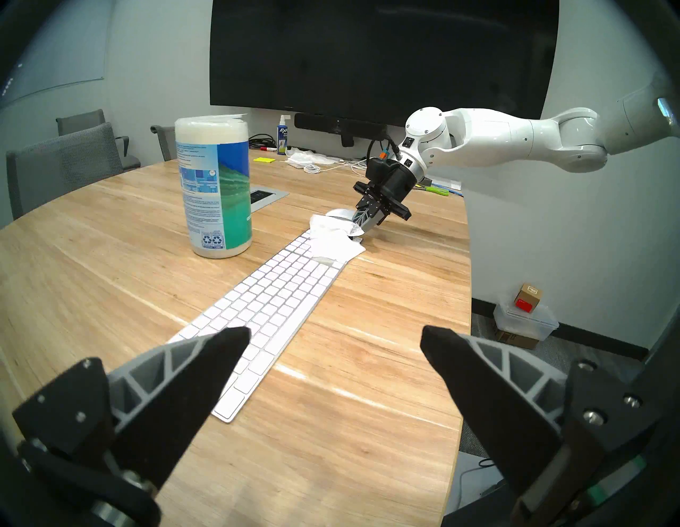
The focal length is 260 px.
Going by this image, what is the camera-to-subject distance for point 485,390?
73mm

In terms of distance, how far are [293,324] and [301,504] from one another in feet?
0.60

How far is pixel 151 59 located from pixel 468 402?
2.36 meters

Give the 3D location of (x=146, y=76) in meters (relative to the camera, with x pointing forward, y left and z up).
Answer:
(1.476, 1.354, 1.309)

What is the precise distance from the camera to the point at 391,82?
104.5cm

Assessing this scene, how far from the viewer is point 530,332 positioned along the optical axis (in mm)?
1307

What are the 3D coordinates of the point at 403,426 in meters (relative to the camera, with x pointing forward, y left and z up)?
(0.229, -0.062, -0.155)

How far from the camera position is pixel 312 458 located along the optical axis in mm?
197

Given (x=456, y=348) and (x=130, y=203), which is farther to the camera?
(x=130, y=203)

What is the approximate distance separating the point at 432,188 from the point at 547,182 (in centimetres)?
65.9

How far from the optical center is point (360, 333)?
1.063 ft

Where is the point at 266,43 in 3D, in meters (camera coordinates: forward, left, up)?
(1.101, 0.349, 1.060)

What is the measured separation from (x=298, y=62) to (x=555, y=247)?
5.233 feet

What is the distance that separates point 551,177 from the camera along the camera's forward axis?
1.09m

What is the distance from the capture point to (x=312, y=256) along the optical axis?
0.45 m

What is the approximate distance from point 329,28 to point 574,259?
1687 millimetres

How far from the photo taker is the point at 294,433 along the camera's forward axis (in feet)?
0.70

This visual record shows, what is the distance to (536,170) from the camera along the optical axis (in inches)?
43.34

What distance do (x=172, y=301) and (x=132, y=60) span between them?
7.488 feet

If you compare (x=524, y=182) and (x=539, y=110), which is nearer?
(x=539, y=110)

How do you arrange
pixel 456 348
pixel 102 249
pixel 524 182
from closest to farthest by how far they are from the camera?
pixel 456 348 → pixel 102 249 → pixel 524 182

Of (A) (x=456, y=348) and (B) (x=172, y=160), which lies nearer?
(A) (x=456, y=348)

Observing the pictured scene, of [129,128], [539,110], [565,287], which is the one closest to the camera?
[539,110]
